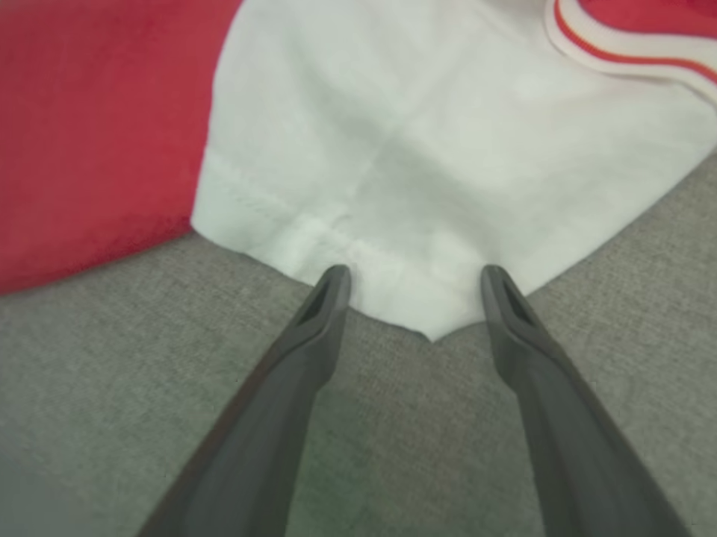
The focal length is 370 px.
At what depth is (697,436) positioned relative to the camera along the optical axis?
0.075m

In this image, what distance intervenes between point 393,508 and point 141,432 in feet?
0.207

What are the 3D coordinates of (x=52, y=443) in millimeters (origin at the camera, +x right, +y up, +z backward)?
(-75, -43, -96)

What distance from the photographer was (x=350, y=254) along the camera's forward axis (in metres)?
0.101

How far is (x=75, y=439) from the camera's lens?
95 millimetres

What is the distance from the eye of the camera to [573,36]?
92 millimetres

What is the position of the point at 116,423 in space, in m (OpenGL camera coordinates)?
(-0.059, -0.038, -0.095)

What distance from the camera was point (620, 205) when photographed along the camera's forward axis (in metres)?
0.088

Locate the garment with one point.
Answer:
(411, 148)

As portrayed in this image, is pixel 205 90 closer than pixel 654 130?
No

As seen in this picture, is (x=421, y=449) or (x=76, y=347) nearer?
(x=421, y=449)

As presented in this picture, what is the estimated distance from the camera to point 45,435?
9.7cm

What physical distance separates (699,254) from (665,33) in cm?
6.0

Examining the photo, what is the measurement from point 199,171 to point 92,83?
0.173ft

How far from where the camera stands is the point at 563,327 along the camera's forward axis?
8.5 cm

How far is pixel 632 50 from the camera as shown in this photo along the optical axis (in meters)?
0.085

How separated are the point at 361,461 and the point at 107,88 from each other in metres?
0.134
